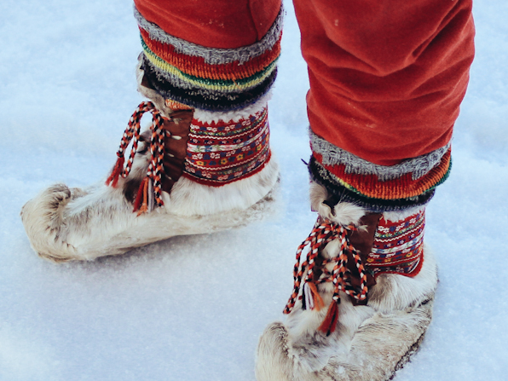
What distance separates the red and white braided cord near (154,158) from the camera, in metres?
Roughly 0.786 m.

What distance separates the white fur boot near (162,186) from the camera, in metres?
Roughly 0.805 m.

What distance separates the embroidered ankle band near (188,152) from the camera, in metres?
Roughly 0.786 m.

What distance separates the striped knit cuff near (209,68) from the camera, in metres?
Roughly 0.702 m.

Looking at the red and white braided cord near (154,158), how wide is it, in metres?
Roughly 0.048 m.

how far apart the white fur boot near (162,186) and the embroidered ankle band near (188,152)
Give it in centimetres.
Roughly 5.1 cm.

